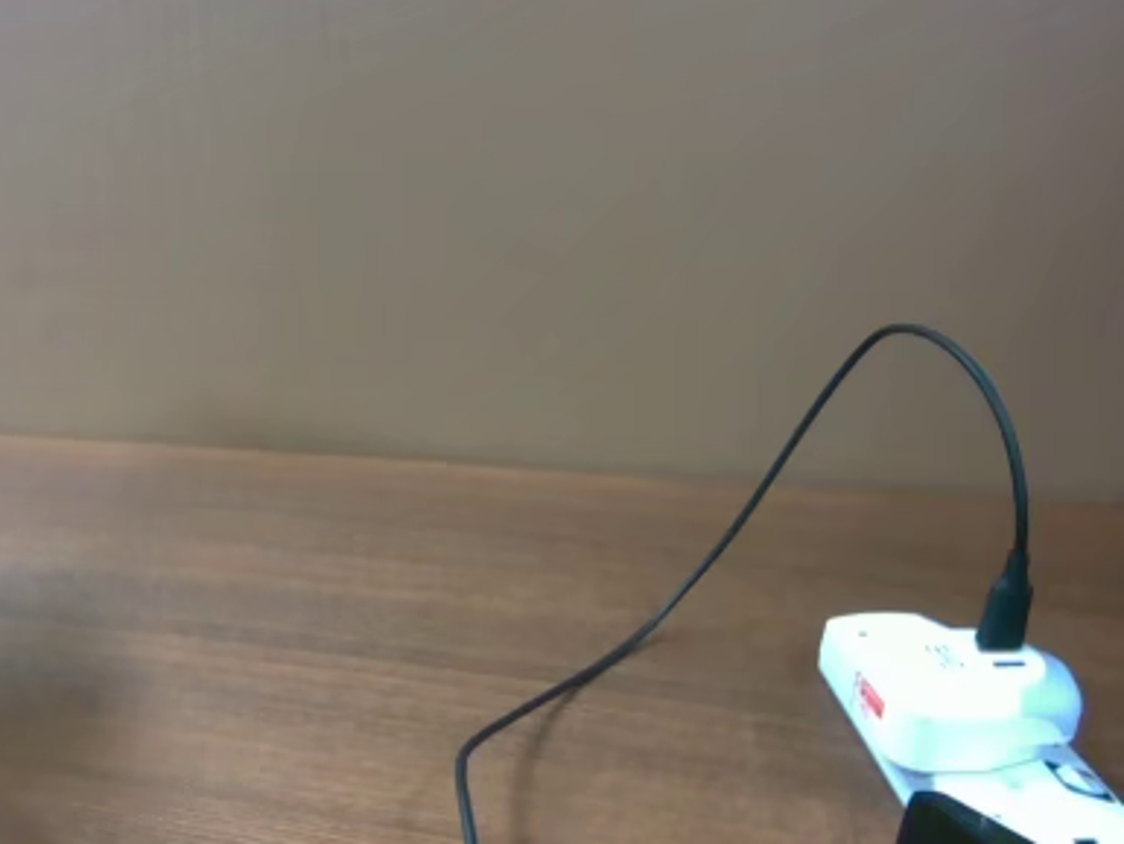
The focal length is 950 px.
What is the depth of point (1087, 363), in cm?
53.4
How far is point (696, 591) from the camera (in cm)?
48.6
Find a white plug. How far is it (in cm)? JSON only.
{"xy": [956, 708], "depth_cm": 31.6}
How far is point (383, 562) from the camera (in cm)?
52.5
